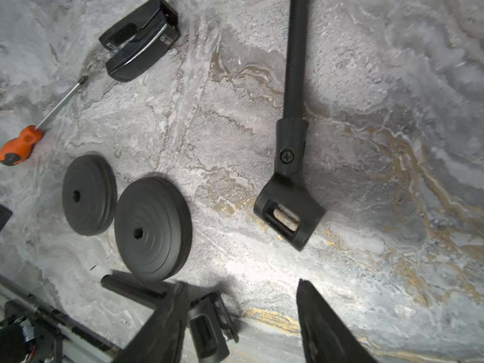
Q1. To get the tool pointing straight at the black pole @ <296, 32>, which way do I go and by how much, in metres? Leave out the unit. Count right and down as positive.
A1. [+0.041, -0.113]

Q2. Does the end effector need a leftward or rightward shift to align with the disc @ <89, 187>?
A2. left

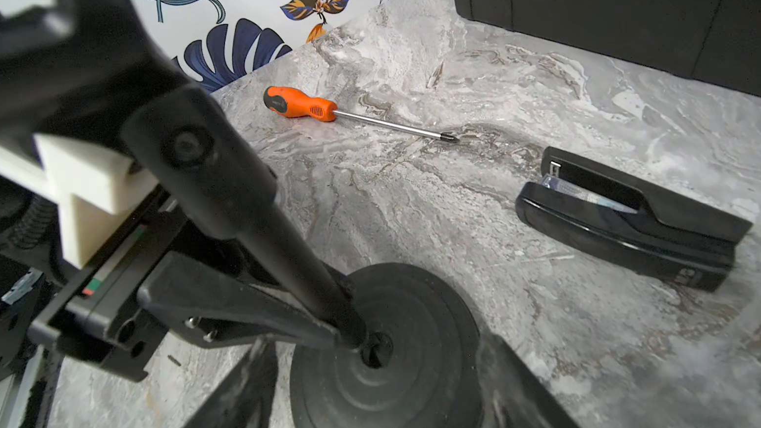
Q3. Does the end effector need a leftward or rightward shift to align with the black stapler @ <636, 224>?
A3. right

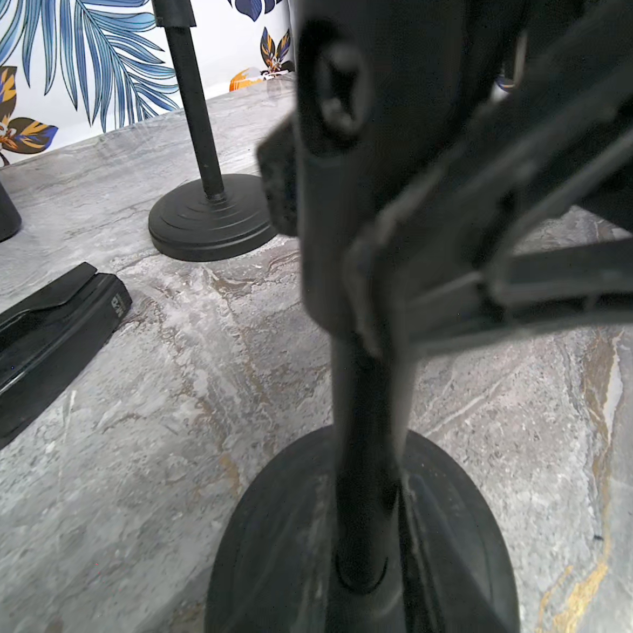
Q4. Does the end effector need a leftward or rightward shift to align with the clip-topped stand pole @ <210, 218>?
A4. left

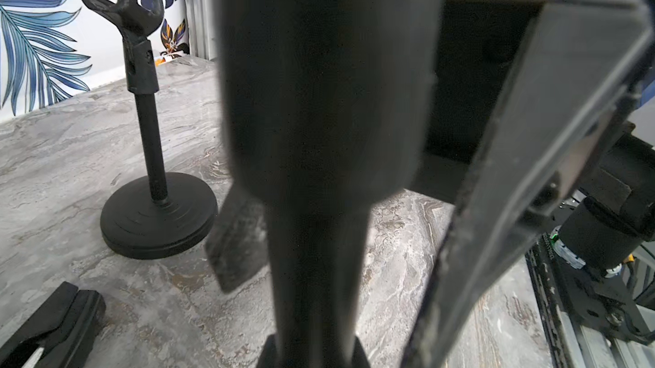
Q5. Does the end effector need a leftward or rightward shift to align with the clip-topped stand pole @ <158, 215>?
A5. left

